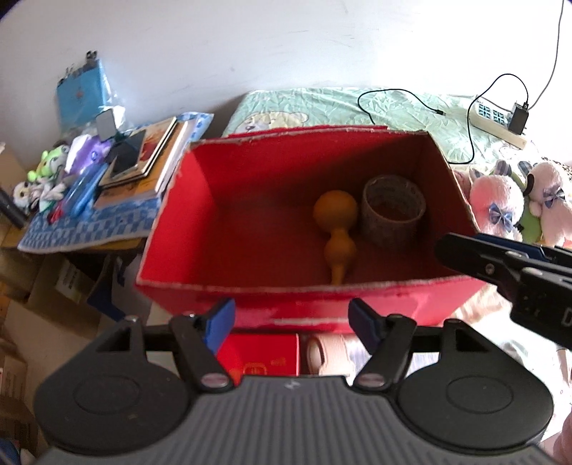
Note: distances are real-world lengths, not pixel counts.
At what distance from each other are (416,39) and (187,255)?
2.235ft

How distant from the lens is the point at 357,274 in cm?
30.9

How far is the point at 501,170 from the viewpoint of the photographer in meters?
0.28

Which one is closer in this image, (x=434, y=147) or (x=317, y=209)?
(x=434, y=147)

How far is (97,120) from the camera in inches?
20.81

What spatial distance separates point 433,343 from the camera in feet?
0.27

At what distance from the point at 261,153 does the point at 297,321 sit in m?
0.20

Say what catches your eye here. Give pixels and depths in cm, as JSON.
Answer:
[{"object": "open red cardboard box", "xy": [250, 172], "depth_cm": 33.1}, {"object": "yellow gourd-shaped toy", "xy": [336, 222], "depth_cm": 31.6}, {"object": "small red box", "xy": [265, 358], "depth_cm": 23.2}, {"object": "side table", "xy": [89, 229], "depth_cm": 43.2}, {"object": "pale roll", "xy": [329, 354], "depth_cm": 22.9}, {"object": "power strip", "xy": [497, 122], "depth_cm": 44.4}]

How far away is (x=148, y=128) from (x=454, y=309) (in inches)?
28.12

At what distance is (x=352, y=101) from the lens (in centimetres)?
56.0

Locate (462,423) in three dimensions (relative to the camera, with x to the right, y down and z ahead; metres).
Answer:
(0.037, 0.041, 0.039)

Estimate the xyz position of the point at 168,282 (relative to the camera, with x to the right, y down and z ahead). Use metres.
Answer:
(-0.123, 0.043, 0.238)

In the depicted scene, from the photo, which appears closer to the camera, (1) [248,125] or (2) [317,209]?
(2) [317,209]

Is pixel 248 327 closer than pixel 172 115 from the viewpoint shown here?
Yes

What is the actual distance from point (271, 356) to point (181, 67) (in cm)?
72.7

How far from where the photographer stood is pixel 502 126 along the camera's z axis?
0.44 m

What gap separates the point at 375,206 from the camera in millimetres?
365

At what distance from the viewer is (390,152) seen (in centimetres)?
29.7
